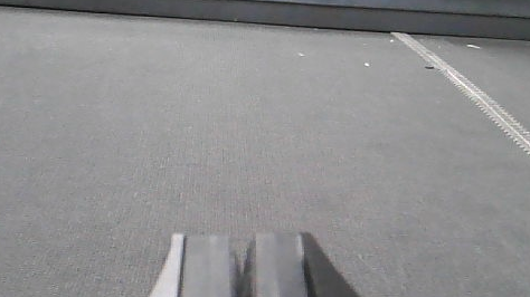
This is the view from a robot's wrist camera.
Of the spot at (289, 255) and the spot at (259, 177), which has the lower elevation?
The spot at (259, 177).
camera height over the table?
0.229 m.
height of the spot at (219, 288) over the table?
0.166 m.
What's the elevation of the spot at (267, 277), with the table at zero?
0.166 m.
